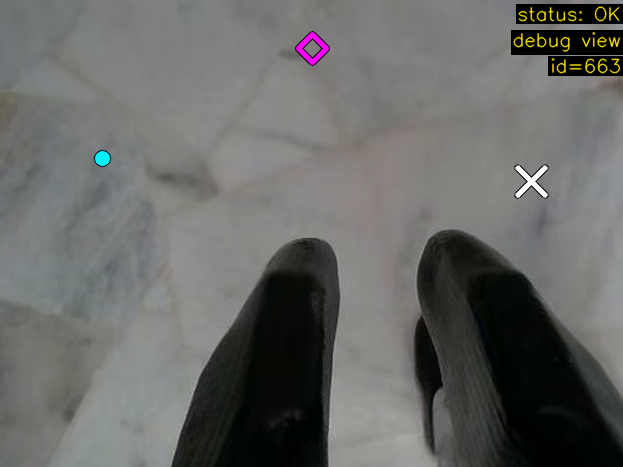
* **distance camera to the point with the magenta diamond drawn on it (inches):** 30.3
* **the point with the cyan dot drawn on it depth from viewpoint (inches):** 32.3
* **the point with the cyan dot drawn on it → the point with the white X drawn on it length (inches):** 25.4
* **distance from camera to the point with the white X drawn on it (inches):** 26.7
